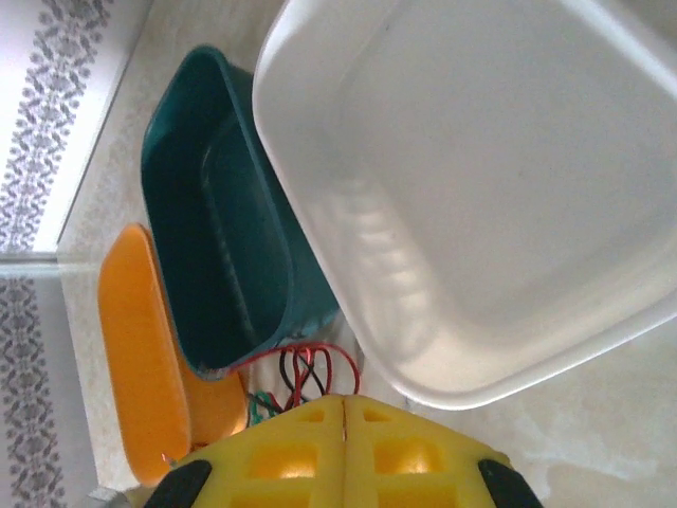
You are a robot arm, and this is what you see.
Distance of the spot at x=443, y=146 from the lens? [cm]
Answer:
~24.6 cm.
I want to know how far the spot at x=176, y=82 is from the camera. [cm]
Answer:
~34.9 cm.
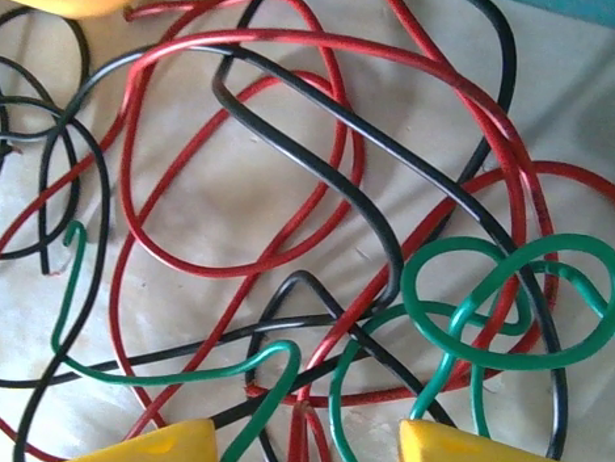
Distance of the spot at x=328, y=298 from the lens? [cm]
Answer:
~14.8 cm.
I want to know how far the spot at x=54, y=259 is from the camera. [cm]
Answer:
~20.4 cm.
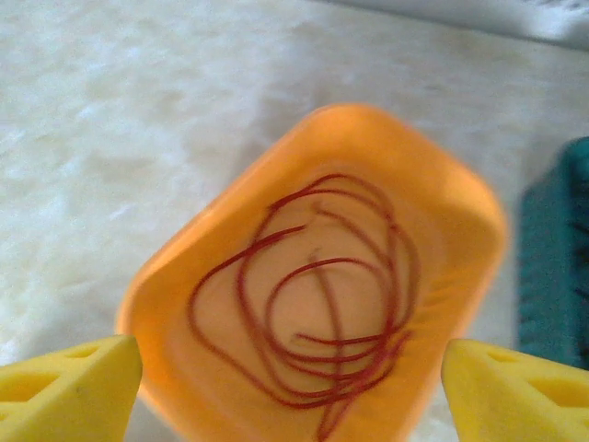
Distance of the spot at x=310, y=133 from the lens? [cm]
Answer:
~27.2 cm.
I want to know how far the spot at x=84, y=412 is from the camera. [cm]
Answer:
~7.0 cm.
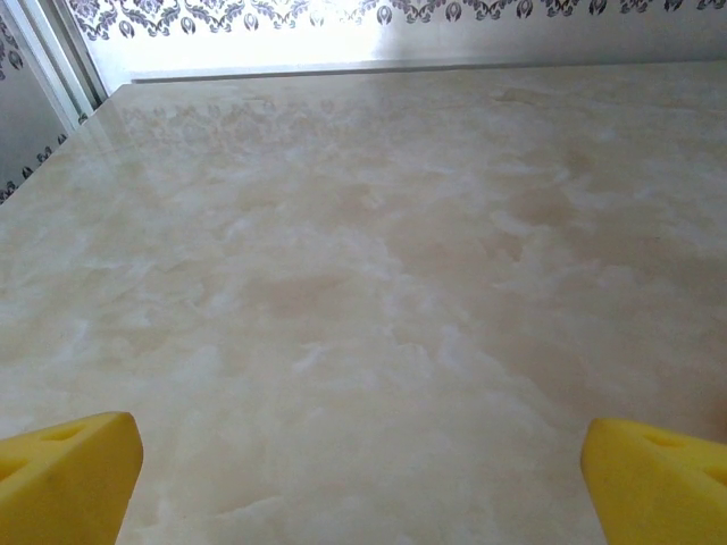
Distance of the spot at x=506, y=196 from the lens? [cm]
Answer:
~26.6 cm.
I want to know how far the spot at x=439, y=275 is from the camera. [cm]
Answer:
~22.5 cm.
